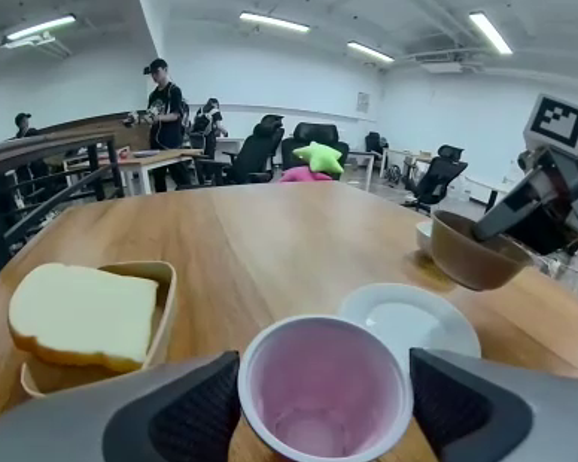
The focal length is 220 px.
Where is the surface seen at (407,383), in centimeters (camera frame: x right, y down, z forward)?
(4.4, 6.0, 6.8)

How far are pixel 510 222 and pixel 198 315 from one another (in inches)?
13.96

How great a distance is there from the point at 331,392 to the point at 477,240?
0.781 ft

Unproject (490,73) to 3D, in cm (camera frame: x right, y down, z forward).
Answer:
(399.0, -345.2, 299.3)

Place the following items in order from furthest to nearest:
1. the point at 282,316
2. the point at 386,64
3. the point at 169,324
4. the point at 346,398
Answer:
the point at 386,64
the point at 282,316
the point at 169,324
the point at 346,398

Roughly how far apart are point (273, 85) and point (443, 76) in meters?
4.195

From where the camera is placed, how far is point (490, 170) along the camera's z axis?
3.585m

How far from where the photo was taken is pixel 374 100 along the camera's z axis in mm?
5986

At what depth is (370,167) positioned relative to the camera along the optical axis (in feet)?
10.775

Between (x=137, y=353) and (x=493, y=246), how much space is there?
36.9cm

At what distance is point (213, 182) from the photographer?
5.643ft

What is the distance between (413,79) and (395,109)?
0.971 meters

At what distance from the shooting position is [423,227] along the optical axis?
0.383 m

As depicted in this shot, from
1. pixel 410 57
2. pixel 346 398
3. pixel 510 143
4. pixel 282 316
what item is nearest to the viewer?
pixel 346 398

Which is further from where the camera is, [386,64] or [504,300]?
[386,64]

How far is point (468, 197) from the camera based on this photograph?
403.0 cm

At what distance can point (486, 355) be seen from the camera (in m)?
0.158

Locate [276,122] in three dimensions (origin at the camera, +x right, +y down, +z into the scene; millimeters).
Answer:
(-135, -981, 1968)

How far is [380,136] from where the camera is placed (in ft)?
19.996

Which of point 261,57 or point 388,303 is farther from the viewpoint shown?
point 261,57

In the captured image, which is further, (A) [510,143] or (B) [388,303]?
(A) [510,143]

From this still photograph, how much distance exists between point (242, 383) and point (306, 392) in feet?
0.158

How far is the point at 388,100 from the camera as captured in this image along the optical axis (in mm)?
5688
